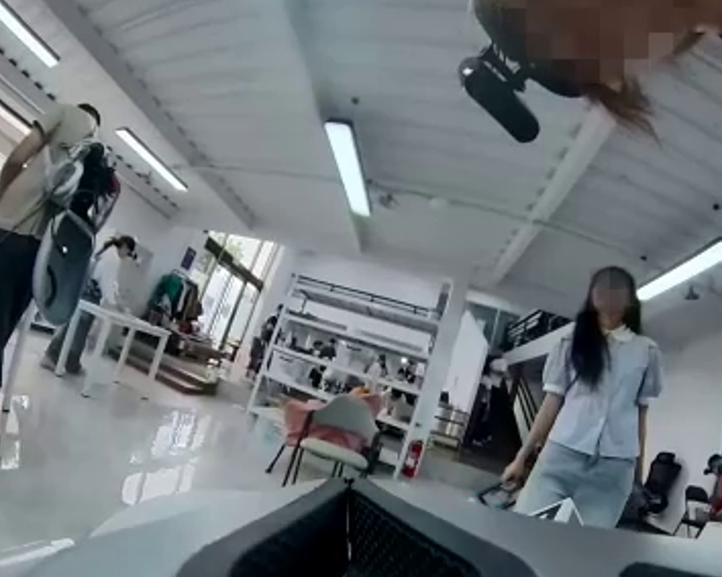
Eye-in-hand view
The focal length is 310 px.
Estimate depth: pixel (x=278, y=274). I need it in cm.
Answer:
515.0 centimeters
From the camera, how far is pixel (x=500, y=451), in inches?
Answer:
163.5 inches
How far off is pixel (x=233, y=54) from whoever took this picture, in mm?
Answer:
2043 millimeters
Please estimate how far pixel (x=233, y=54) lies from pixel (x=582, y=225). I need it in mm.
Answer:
3387 millimeters
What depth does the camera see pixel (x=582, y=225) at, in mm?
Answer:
2676 millimeters
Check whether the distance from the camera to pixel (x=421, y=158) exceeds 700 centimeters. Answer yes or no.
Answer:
no
